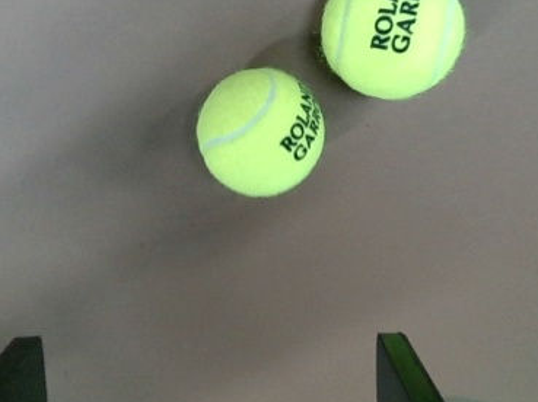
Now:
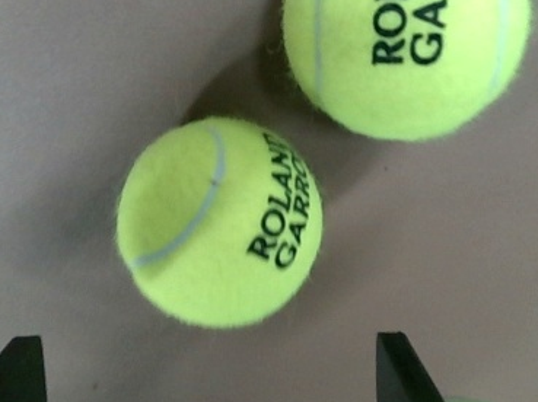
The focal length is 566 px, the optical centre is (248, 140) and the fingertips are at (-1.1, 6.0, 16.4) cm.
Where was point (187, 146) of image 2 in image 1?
[253, 79]
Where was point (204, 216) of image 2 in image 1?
[259, 119]
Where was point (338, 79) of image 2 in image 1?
[350, 54]
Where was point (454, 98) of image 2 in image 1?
[412, 74]
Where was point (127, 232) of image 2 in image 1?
[207, 123]
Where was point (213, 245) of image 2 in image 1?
[261, 137]
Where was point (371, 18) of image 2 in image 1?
[374, 22]
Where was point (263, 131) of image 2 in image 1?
[297, 81]
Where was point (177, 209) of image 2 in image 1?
[242, 113]
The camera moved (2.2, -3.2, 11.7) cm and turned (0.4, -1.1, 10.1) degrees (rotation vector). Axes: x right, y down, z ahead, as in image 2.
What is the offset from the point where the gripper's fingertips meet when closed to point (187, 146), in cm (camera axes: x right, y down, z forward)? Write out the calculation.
Match in image 1: (253, 79)
Lens distortion: small
With the camera's turn undone = (253, 79) rotated by (-0.4, 1.1, -10.1) degrees = (253, 82)
Shift in x = 253 - 187 = 66 px
Pixels from centre = 253 - 248 = 5 px
Depth = (focal length × move right - pixels from centre × move ahead) / shift = (566 × 2.2 - 5 × 11.7) / 66 = (1245.2 - 58.5) / 66 = 1186.7 / 66 = 18.0 cm
Right of the camera = (x - centre x) × depth / focal length = (187 - 248) × 18.0 / 566 = -1.9 cm
Down from the camera = (y - centre y) × depth / focal length = (146 - 140) × 18.0 / 566 = 0.2 cm
Offset = (right, down, depth) - fingertips = (-1.9, 0.2, 18.0) - (-1.1, 6.0, 16.4) = (-0.8, -5.8, 1.6) cm
Between the fingers? no
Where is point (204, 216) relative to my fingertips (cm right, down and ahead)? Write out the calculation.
Match in image 1: (259, 119)
Lens distortion: small
With the camera's turn undone = (259, 119) rotated by (-0.4, 1.1, -10.1) degrees = (266, 120)
Shift in y = 120 - 216 = -96 px
Pixels from centre = 120 - 140 = -20 px
Depth = (focal length × move down - pixels from centre × move ahead) / shift = (566 × (-3.2) - (-20) × 11.7) / (-96) = (-1811.2 - (-234)) / (-96) = -1577.2 / (-96) = 16.4 cm
Right of the camera = (x - centre x) × depth / focal length = (204 - 248) × 16.4 / 566 = -1.3 cm
Down from the camera = (y - centre y) × depth / focal length = (216 - 140) × 16.4 / 566 = 2.2 cm
Offset = (right, down, depth) - fingertips = (-1.3, 2.2, 16.4) - (-1.1, 6.0, 16.4) = (-0.2, -3.8, 0.0) cm
Between the fingers? no
